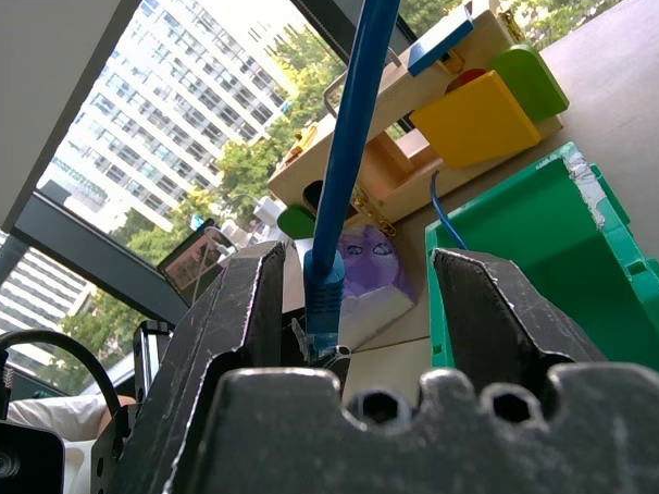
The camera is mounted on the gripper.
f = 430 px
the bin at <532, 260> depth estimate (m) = 0.348
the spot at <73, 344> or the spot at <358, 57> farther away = spot at <73, 344>
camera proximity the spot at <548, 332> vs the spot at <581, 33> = spot at <548, 332>
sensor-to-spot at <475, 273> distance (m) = 0.082
